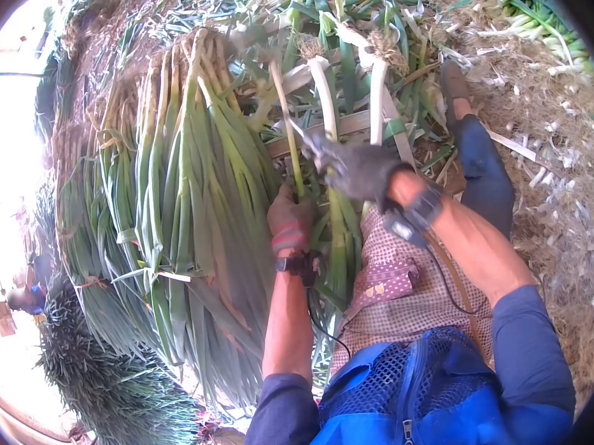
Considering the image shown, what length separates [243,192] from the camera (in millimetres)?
413

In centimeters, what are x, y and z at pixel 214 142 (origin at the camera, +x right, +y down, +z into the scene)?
(-16.2, -16.0, 41.0)

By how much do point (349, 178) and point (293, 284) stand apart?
7.34 inches

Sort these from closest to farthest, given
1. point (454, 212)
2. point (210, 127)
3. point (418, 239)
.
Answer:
1. point (454, 212)
2. point (418, 239)
3. point (210, 127)

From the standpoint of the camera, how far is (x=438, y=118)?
56.3cm

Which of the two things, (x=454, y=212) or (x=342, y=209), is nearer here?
(x=454, y=212)

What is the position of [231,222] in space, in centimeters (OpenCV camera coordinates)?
(-12.5, 0.0, 42.3)

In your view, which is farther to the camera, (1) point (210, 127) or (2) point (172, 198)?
(1) point (210, 127)

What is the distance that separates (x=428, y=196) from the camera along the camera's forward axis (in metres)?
0.23

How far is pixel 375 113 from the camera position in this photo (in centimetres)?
33.0

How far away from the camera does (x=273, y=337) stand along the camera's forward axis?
1.034ft

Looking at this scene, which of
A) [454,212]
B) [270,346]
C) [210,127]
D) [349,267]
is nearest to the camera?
[454,212]

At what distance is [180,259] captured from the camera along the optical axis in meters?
0.34

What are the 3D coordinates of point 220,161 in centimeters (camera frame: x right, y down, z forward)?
(-14.9, -11.9, 41.3)

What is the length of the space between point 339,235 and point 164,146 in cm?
40.6

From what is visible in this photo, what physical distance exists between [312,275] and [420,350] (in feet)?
0.79

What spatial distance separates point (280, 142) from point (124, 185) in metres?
0.40

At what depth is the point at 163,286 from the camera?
0.35 m

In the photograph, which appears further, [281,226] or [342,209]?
[342,209]

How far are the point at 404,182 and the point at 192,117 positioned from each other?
0.38m

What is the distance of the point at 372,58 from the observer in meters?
0.27

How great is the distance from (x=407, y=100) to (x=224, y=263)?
0.71 metres

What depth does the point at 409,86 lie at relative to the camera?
57.9 cm
